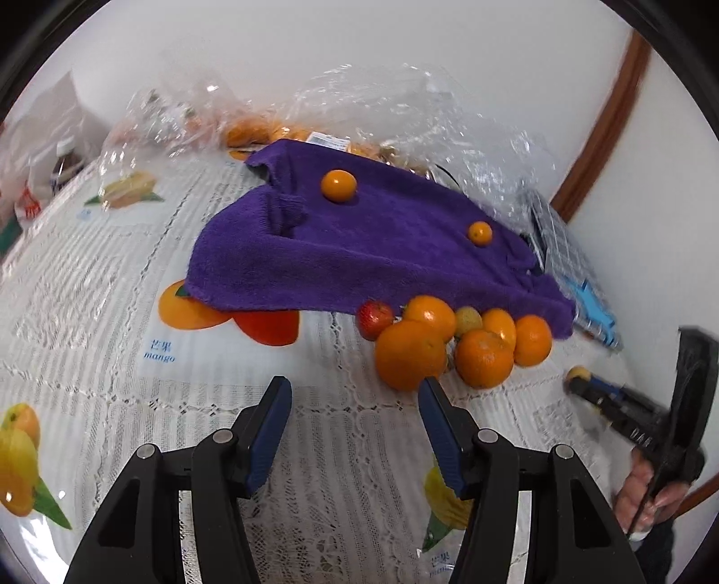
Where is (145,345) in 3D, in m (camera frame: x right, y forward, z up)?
(-0.106, 0.110, -0.017)

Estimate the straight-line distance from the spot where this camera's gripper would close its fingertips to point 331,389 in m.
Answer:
0.014

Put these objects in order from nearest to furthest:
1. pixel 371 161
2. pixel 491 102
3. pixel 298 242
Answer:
1. pixel 298 242
2. pixel 371 161
3. pixel 491 102

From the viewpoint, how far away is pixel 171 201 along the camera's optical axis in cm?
18.6

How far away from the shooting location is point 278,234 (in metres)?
0.172

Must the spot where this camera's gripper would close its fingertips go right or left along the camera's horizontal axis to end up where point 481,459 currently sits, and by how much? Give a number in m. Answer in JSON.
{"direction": "right", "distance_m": 0.038}

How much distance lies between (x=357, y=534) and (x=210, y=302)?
133mm

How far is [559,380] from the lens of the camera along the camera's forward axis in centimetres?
21.6

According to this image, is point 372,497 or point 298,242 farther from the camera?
point 298,242

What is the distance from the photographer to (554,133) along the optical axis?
43.2cm

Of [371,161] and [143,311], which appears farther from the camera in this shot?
[371,161]

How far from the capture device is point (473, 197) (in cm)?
34.9

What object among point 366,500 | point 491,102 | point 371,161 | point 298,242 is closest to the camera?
point 366,500

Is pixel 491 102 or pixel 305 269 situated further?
pixel 491 102

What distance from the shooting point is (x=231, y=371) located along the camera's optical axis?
0.402 feet

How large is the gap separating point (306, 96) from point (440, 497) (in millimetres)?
469

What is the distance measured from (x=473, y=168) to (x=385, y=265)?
1.094 feet

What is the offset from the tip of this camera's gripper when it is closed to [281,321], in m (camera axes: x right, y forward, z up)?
(-0.041, 0.023, 0.029)

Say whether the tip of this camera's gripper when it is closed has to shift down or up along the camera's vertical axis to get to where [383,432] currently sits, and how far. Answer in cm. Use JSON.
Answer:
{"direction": "down", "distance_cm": 2.6}

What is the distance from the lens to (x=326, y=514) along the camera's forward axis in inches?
3.67

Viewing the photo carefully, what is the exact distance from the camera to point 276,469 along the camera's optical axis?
10.1 cm

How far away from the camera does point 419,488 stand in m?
0.114

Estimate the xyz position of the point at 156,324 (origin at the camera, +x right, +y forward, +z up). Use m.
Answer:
(-0.106, 0.120, -0.006)

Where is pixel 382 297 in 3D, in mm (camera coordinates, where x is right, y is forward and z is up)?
(17, 173, 9)

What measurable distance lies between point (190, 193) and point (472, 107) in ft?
1.702

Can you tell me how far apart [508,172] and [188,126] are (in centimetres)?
44.8

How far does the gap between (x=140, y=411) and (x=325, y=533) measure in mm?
96
